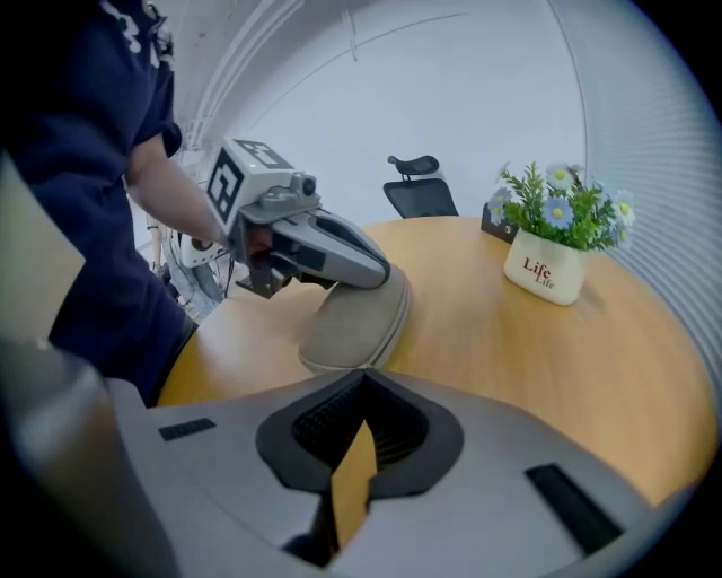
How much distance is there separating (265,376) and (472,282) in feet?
0.99

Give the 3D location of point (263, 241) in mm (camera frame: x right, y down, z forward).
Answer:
(-93, -44, 143)

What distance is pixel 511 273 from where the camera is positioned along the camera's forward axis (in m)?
0.21

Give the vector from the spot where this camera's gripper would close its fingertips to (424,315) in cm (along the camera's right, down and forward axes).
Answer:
(8.1, -2.0, 9.2)

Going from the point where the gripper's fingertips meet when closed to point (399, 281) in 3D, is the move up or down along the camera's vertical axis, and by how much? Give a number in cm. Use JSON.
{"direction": "up", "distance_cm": 5.9}

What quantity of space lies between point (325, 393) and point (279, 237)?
0.13 metres

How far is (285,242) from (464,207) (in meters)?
1.30

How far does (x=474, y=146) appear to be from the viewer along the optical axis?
0.79m

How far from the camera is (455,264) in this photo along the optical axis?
0.947 ft

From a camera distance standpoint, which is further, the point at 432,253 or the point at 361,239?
the point at 432,253

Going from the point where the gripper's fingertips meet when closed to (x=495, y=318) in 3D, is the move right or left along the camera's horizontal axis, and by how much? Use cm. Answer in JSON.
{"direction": "right", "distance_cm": 16.2}

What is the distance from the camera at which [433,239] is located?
0.41 meters

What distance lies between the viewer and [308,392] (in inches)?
3.02

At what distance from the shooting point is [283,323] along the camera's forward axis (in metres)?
0.23

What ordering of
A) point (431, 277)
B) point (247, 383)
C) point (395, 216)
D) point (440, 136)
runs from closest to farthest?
point (247, 383) → point (431, 277) → point (440, 136) → point (395, 216)

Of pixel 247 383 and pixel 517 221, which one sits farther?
pixel 517 221

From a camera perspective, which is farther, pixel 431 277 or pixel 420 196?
pixel 420 196

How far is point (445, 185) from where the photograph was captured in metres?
1.01

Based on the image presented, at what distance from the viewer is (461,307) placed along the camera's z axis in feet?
0.65

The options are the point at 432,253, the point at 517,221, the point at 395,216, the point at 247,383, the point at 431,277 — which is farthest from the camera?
the point at 395,216

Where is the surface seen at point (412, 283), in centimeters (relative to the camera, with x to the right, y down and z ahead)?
(7.7, -0.6, 26.1)

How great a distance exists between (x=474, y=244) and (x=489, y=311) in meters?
0.24

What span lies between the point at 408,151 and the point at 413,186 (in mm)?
370

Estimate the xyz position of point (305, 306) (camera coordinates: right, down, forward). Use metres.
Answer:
(-0.090, 0.028, 0.255)

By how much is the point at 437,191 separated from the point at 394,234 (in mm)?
795

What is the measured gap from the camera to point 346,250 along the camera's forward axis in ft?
0.46

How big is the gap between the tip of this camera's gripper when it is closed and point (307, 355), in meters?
0.05
